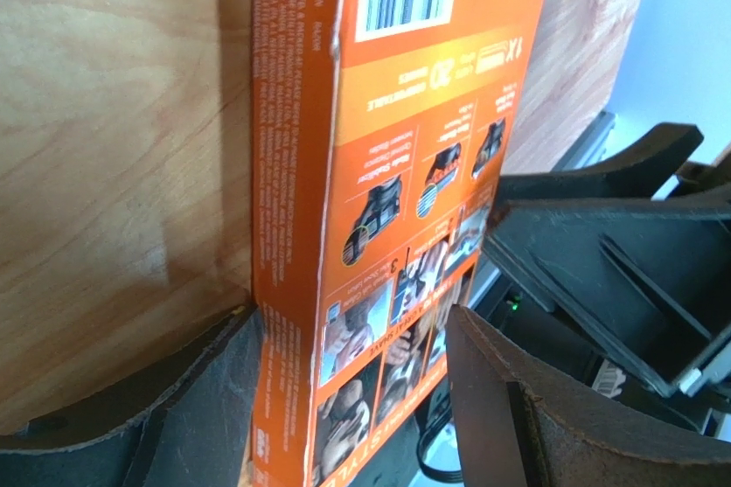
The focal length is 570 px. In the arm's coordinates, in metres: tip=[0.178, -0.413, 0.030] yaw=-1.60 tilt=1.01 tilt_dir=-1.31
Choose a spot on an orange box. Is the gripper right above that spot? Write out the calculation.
Orange box: pixel (398, 8)
Where the gripper would land: (350, 319)
Error right in the image ≈ 0.010 m
Error up in the image ≈ 0.076 m
Image right, in the arm's axes = (cos(yaw), sin(yaw)) = (cos(-1.60), sin(-1.60)) = (-0.029, -1.000)
Image up, in the arm's axes = (-sin(yaw), cos(yaw)) = (1.000, -0.029)
Move = error right × image right + error up × image up = 0.010 × (-0.029, -1.000) + 0.076 × (1.000, -0.029) = (0.076, -0.012) m
Goal = tip + move = (0.178, -0.413) + (0.076, -0.012) = (0.254, -0.425) m
Distance to move = √(0.076² + (-0.012)²) = 0.077 m
Lined up (within 0.02 m)? 0.077 ≥ 0.02, so no
